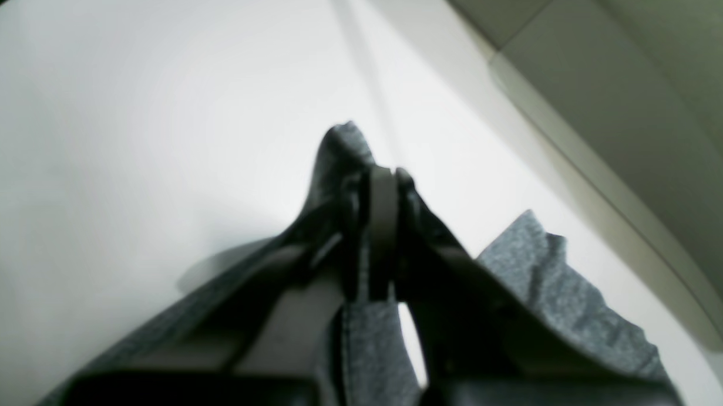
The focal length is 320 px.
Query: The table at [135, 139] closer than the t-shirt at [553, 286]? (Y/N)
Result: Y
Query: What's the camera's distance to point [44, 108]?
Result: around 186 mm
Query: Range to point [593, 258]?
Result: around 337 mm
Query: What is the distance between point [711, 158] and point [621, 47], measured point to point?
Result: around 174 mm
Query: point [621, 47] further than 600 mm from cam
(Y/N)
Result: N
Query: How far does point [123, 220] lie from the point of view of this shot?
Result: around 179 mm
